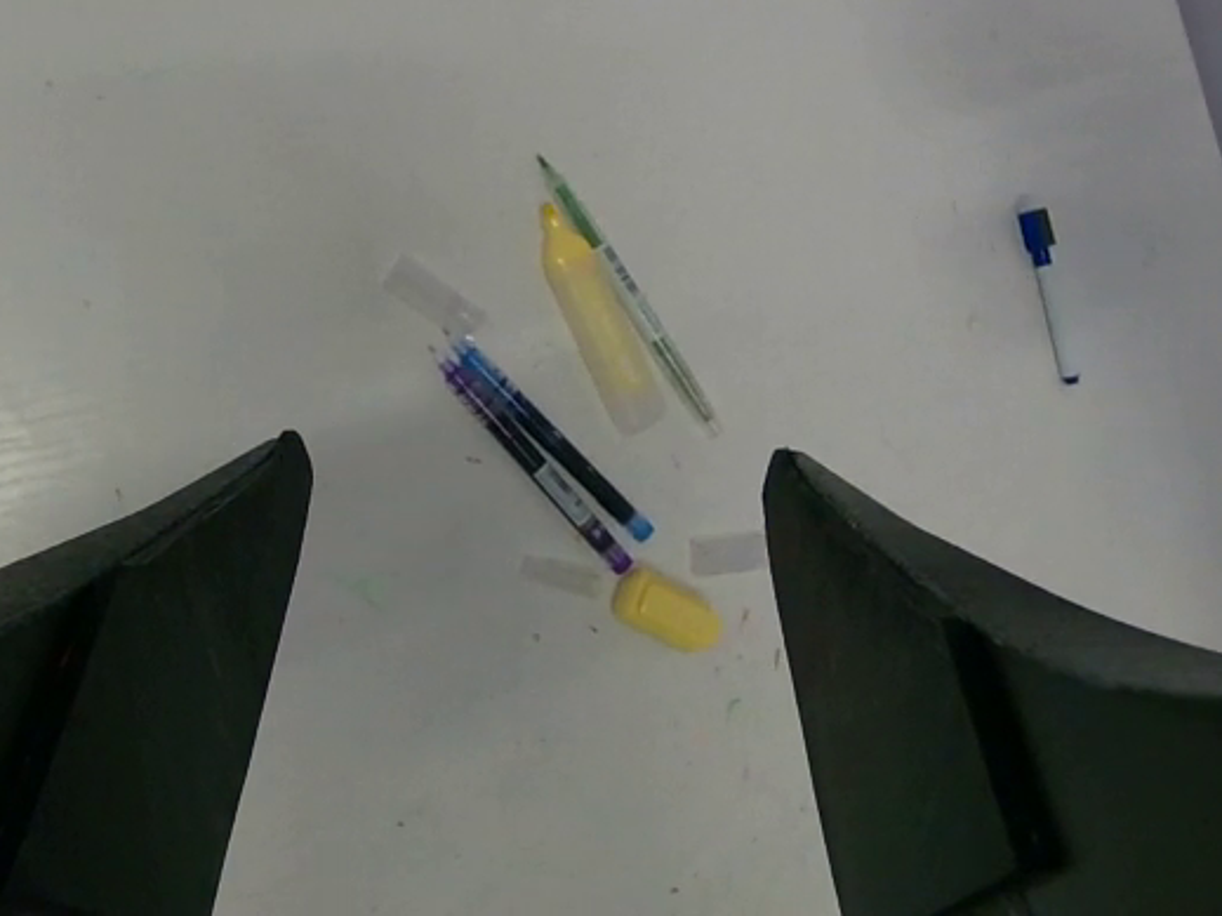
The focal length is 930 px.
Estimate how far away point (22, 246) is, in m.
0.302
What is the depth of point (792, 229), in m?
0.456
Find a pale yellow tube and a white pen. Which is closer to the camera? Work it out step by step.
Pale yellow tube: pixel (611, 349), depth ≈ 39.4 cm
White pen: pixel (1034, 222), depth ≈ 53.2 cm
Depths: 39.4 < 53.2
Answer: pale yellow tube
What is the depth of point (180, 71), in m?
0.331
